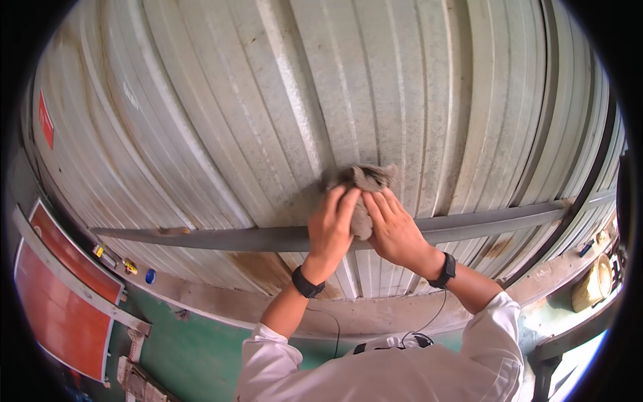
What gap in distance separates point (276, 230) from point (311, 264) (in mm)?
173

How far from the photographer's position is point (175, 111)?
0.27m

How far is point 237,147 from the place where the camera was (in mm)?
321

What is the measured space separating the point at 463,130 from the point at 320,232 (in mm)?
287

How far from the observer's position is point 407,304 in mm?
768

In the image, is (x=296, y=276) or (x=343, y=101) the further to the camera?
(x=296, y=276)

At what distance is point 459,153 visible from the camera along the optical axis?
11.13 inches

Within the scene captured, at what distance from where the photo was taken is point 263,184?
1.250 ft

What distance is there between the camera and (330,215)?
1.001 ft

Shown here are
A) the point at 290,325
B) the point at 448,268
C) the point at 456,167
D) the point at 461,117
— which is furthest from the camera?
the point at 290,325

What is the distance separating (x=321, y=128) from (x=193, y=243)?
0.54 m

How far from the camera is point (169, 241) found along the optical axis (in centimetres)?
61.1

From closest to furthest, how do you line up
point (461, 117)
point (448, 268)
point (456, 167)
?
point (461, 117) < point (448, 268) < point (456, 167)

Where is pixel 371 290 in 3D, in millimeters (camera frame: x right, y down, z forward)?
(214, 350, 757)

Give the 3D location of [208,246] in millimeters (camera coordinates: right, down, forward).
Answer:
(-330, 129, 548)

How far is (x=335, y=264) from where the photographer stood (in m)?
0.34

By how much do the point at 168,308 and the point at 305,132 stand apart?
8.557 ft

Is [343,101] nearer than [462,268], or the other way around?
[343,101]

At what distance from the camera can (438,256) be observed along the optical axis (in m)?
0.29

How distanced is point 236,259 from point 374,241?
522mm

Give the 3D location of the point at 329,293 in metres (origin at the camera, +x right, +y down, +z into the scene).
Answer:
(0.047, 0.368, 0.783)

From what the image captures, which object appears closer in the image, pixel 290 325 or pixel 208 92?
pixel 208 92

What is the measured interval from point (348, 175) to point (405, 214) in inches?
4.75
